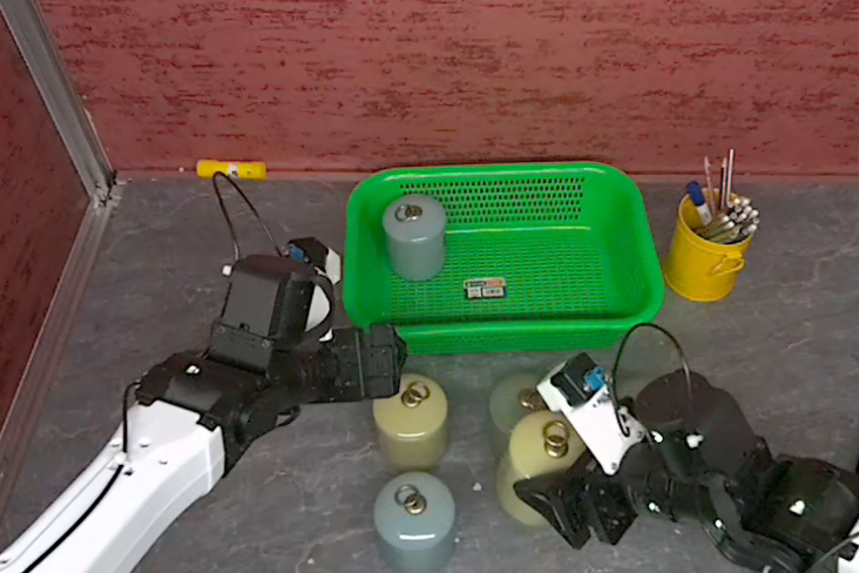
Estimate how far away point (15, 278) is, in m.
1.057
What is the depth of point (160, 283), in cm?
111.9
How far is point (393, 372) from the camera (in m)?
0.755
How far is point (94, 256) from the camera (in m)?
1.164
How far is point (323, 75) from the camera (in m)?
1.132
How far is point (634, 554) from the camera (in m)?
0.894
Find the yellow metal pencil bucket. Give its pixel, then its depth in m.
(703, 268), 1.048 m
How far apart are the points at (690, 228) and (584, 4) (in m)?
0.303
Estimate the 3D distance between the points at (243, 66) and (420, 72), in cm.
23.5
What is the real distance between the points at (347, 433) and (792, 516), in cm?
54.5
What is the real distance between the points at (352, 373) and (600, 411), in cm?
21.9
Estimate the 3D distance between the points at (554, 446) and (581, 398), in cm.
10.0
